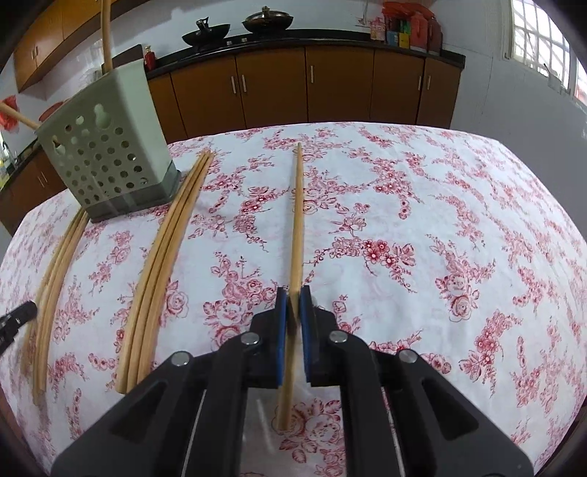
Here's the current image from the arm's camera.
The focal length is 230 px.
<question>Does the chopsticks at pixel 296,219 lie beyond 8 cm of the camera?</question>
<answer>yes</answer>
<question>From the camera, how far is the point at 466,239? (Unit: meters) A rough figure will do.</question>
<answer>0.15 m</answer>
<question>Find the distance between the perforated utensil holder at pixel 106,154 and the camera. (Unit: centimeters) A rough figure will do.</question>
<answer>14 cm</answer>
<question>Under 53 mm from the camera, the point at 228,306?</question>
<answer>no</answer>
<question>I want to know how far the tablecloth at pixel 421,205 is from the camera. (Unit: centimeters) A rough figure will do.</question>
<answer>18 cm</answer>
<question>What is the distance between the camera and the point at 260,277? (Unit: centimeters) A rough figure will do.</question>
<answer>14 cm</answer>
